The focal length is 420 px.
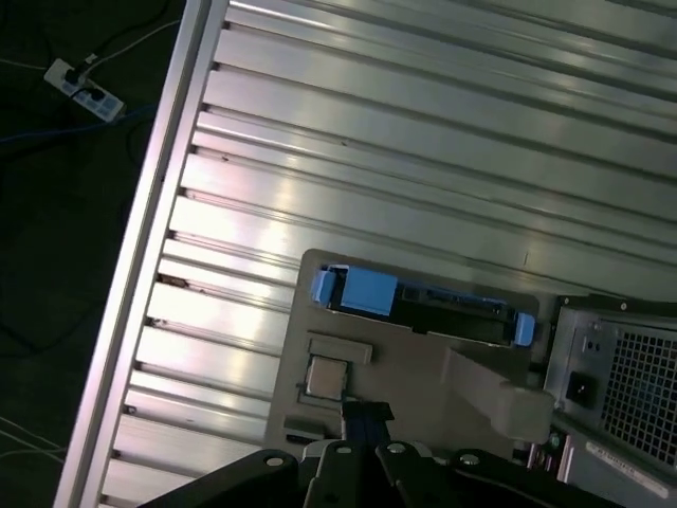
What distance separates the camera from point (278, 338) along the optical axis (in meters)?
0.372

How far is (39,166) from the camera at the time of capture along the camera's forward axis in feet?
3.867

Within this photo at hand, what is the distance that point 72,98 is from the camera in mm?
1188

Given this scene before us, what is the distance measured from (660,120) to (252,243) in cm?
39.8

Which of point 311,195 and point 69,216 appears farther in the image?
point 69,216

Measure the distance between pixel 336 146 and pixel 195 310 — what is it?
7.67 inches

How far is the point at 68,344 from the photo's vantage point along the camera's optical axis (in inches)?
46.12

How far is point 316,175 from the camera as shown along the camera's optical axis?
38.1 cm

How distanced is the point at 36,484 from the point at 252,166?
1309 millimetres

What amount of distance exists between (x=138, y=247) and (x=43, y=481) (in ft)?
3.949

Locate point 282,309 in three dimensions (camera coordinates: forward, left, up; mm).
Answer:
(374, 48, -44)

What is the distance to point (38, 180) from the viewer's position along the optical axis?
3.863 ft

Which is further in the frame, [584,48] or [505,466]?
[584,48]

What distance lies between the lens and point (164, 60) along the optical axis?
1.214 metres

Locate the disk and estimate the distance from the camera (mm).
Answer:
[434,309], 223 mm

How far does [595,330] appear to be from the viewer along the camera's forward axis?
0.339 metres

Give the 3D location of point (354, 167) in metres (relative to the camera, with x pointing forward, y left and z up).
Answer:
(0.382, -0.016, 0.084)

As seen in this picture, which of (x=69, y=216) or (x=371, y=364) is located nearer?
(x=371, y=364)
